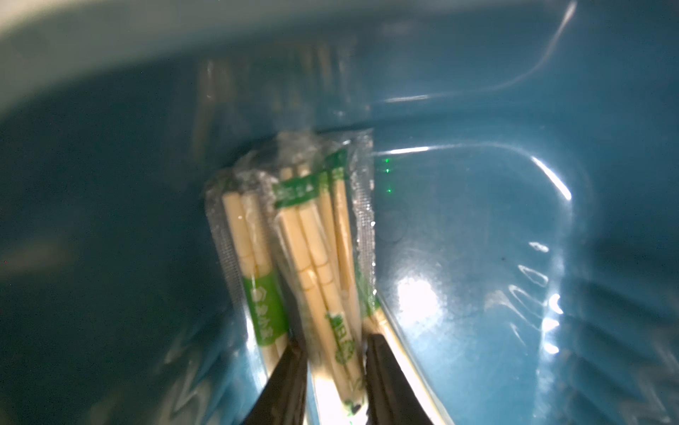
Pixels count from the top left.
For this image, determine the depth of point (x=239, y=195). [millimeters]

72 millimeters.

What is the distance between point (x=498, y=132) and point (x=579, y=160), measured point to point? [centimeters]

2.9 centimeters.

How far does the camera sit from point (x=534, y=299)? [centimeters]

9.5 centimeters.

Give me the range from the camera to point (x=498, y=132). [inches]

3.0 inches.

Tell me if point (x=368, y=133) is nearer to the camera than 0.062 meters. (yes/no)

No.

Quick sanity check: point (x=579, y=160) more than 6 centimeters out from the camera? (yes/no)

Yes.

